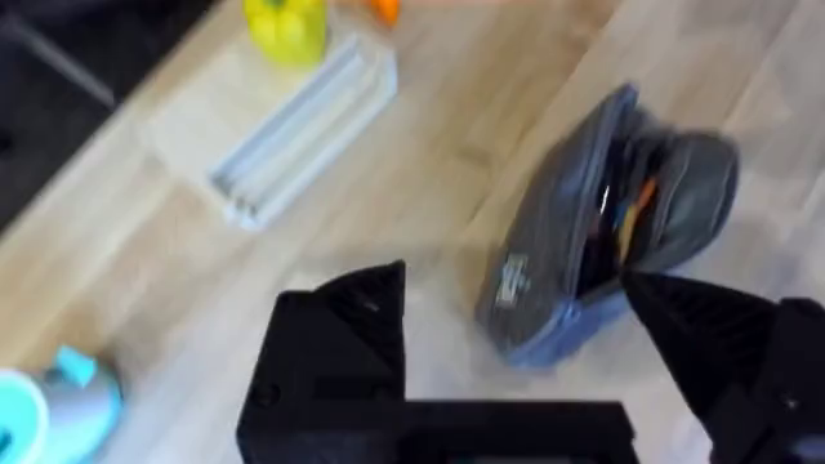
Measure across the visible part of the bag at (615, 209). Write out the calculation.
True size ~ 21.6 cm
Opposite edges: (487, 332), (697, 132)
Size in the image = sqrt((697 - 487)**2 + (332 - 132)**2) = 290 px
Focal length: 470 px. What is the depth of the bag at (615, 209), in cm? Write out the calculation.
Depth = focal length * true size / size in the image = 470 * 21.6 / 290 = 35.0 cm
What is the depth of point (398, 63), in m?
0.43
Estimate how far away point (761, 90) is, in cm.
40.7
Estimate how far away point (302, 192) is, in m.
0.41
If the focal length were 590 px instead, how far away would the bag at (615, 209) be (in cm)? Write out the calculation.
Depth = focal length * true size / size in the image = 590 * 21.6 / 290 = 43.9 cm
